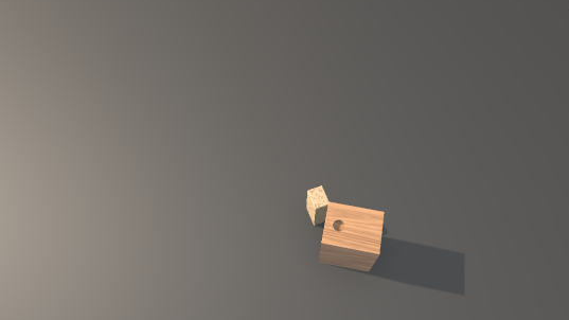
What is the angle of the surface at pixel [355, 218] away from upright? Roughly 90 degrees.
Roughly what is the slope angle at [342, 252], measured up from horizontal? Roughly 89 degrees.
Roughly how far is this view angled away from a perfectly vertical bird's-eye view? Roughly 30 degrees.
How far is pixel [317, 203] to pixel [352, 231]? Roughly 0.06 m.
